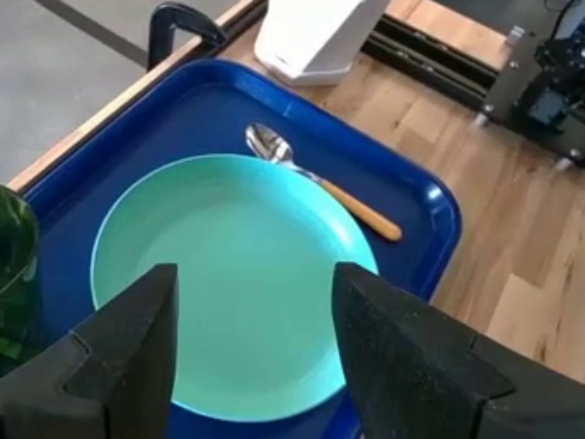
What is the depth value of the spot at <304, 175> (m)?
0.602 m.

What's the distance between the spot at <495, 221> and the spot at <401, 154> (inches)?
4.9 in.

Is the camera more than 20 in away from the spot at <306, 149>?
Yes.

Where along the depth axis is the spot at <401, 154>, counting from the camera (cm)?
66.8 cm.

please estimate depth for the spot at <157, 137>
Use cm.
59.4 cm.

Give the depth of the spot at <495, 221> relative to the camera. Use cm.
64.3 cm.

